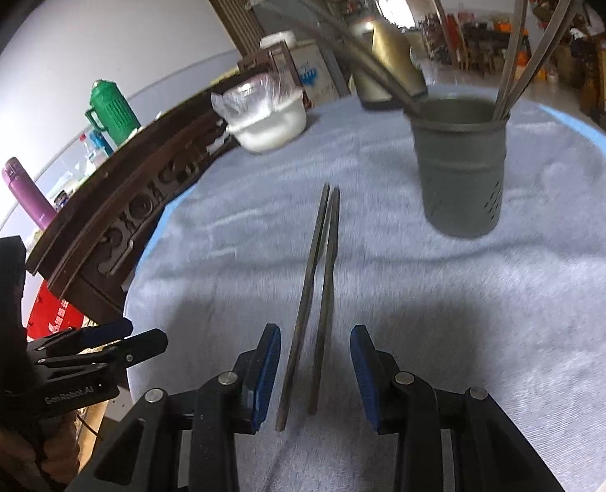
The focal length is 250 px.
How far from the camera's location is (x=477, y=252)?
163 mm

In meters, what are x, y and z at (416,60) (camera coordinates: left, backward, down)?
(-0.217, -0.362, -0.376)

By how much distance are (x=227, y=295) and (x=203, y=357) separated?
0.225 ft

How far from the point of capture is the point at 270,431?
5.38 inches

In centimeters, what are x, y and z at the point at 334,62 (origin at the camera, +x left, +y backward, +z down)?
(-31.1, -220.6, -202.1)

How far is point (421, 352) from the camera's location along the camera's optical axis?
13.6cm

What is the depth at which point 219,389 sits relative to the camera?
2.56 inches

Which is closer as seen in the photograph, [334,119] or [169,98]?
[334,119]

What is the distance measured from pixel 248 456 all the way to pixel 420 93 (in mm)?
591

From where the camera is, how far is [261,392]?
69mm

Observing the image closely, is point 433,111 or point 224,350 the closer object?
point 433,111

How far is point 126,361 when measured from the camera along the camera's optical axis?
0.121 meters

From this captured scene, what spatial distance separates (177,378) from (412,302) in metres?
0.222

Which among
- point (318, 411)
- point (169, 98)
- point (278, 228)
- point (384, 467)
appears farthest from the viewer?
point (169, 98)

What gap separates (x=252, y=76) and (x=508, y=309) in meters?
0.939

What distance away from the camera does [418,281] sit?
170mm

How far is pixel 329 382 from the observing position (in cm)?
14.8

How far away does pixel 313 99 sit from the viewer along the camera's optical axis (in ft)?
6.186

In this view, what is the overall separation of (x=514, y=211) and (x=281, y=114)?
41.9 centimetres

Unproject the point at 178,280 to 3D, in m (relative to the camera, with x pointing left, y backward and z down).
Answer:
(0.168, -0.307, 0.044)

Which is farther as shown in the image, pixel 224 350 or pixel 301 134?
pixel 301 134

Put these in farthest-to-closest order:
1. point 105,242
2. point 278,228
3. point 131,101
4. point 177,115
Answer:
point 131,101, point 177,115, point 105,242, point 278,228

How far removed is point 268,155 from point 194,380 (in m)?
0.429
